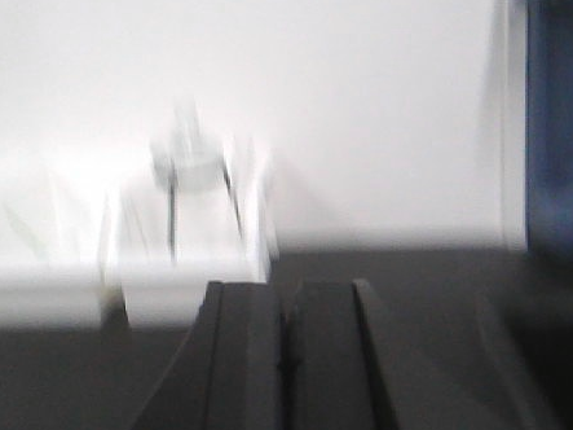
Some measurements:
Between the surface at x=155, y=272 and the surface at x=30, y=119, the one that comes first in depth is the surface at x=155, y=272.
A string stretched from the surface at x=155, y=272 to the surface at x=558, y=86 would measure 49.7 cm.
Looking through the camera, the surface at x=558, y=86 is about 73.4 cm away.
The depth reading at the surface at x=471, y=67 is 76.8 cm.
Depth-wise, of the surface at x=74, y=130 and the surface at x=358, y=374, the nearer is the surface at x=358, y=374.
